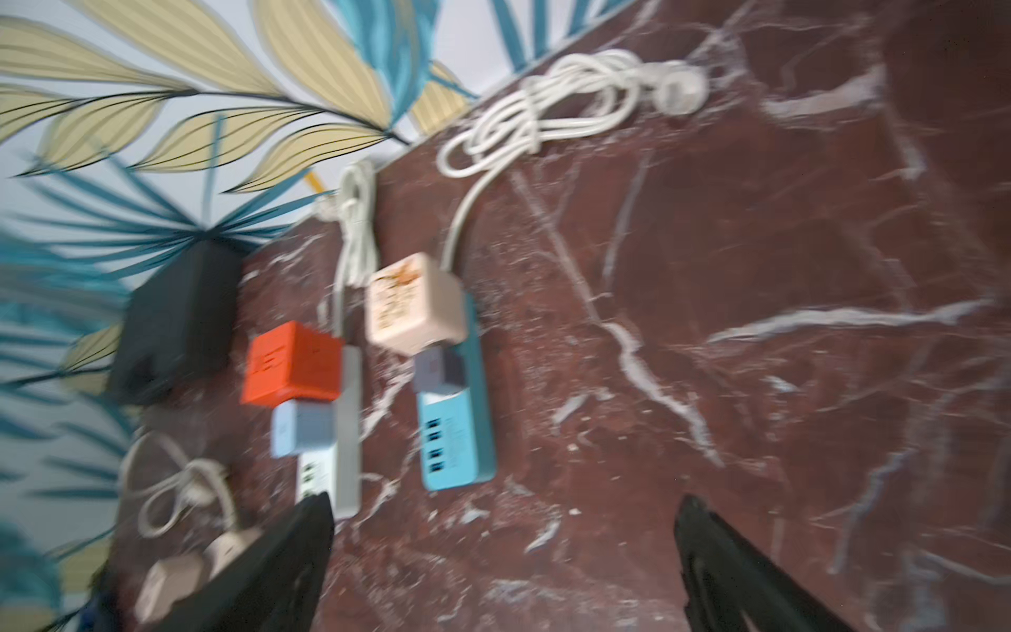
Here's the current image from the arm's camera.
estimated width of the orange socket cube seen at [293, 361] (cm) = 8.5
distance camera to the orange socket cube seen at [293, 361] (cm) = 31.4
